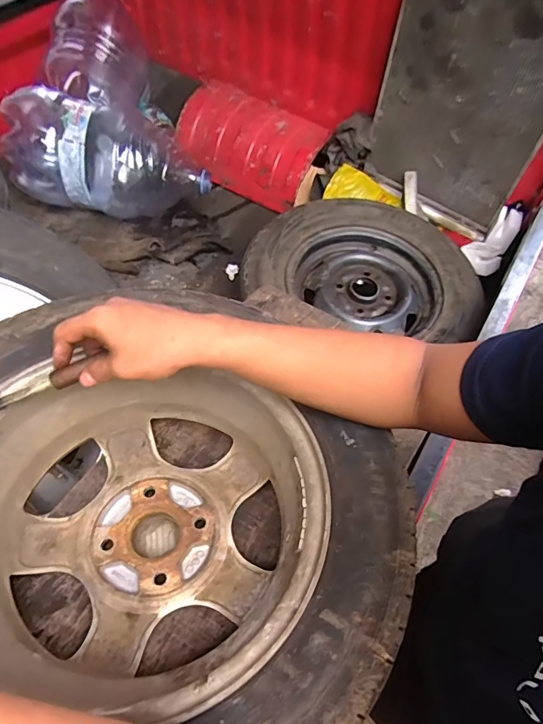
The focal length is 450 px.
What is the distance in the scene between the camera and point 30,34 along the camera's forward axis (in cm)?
133.8

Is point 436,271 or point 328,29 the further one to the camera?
point 328,29

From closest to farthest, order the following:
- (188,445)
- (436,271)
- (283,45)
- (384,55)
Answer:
1. (188,445)
2. (436,271)
3. (384,55)
4. (283,45)

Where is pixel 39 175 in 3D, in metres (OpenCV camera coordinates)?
(-0.559, -0.436, 1.231)

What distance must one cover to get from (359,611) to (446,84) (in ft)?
3.640

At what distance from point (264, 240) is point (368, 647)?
2.844ft

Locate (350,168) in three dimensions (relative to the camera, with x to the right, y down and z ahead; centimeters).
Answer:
(21.2, -48.3, 123.5)

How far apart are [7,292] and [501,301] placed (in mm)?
809

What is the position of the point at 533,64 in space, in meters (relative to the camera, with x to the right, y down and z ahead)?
(0.507, -0.558, 0.920)

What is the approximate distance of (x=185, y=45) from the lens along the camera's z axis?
57.56 inches

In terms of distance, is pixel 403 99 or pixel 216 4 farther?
pixel 216 4

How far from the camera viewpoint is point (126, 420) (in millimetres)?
544

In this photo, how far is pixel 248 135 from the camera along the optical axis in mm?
1398

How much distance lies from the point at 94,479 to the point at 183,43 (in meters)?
1.376

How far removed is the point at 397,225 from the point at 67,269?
748 mm

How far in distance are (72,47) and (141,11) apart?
29.1cm

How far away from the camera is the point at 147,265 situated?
47.73 inches

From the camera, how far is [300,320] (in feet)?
2.391

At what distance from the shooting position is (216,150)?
1427mm

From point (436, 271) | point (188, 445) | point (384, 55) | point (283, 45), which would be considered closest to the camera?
point (188, 445)

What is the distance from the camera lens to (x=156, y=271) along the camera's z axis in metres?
1.213

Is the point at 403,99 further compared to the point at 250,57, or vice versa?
the point at 250,57

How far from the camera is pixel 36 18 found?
1.331 meters
